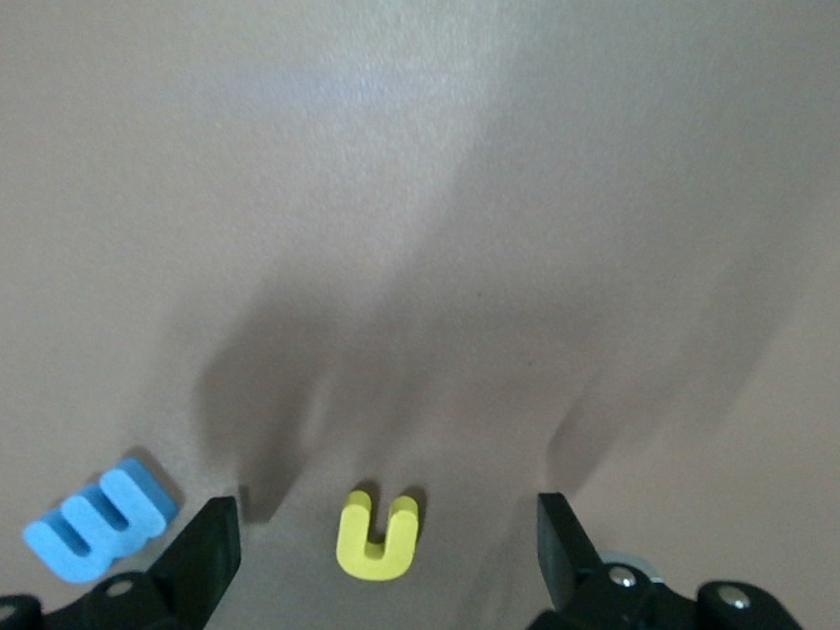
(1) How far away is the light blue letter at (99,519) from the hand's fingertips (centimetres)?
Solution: 8.4 centimetres
